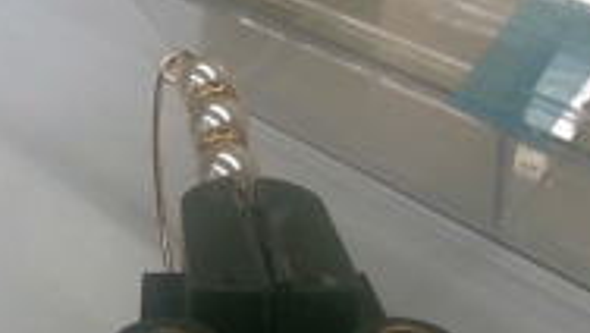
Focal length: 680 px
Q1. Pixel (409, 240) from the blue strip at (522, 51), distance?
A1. 94 mm

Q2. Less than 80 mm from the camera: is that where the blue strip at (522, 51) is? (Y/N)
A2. N

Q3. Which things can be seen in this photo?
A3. A dark gripper, a beaded gold-coloured wire item, a clear plastic container and a pale surface can be seen.

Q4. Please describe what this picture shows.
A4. The picture shows dark gripper jaws holding a gold-coloured wire item with pearl-like beads above a pale surface, with a clear plastic container behind it.

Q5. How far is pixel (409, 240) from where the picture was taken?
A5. 231 mm

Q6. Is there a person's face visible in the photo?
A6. No, there is no person's face visible in the photo.

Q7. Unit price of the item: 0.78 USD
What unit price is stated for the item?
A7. 0.78 USD

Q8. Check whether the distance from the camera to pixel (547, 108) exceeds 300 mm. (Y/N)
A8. N

